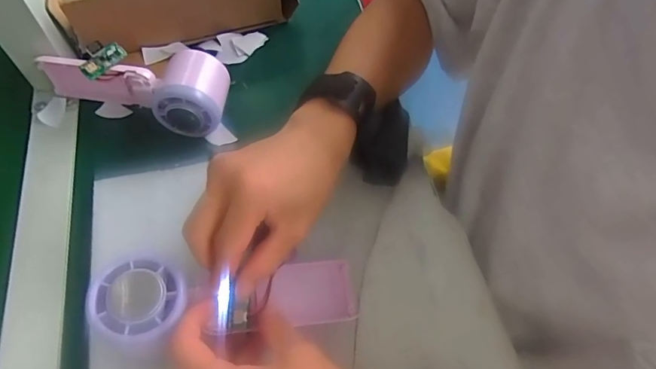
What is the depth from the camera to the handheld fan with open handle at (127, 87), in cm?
37.2
